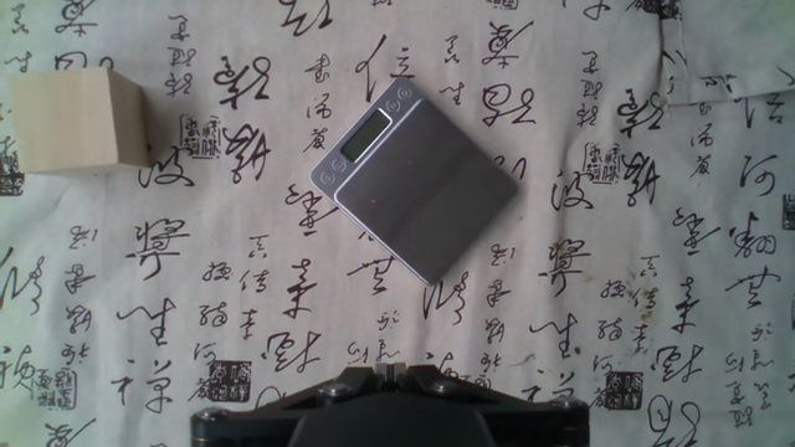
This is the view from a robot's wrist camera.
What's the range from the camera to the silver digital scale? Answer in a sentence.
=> The depth of the silver digital scale is 41.0 cm.
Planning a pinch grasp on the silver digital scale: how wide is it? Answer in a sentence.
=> The silver digital scale has a width of 12.1 cm.
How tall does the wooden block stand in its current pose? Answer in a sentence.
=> In this pose, the height of the wooden block is 5.8 cm.
